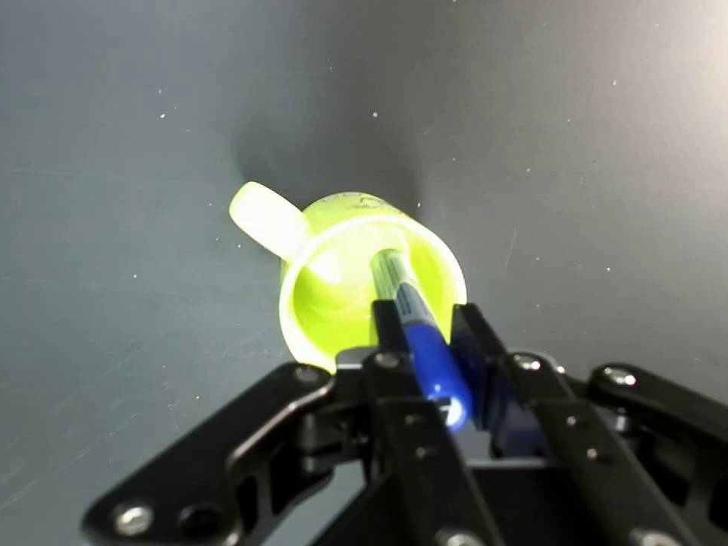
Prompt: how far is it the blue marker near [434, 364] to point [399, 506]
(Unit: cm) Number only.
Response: 7.2

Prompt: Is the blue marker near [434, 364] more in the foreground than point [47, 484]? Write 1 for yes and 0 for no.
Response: 1

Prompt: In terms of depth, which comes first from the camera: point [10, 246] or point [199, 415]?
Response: point [10, 246]

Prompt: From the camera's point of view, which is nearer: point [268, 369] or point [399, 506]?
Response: point [399, 506]

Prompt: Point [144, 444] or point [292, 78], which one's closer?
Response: point [292, 78]

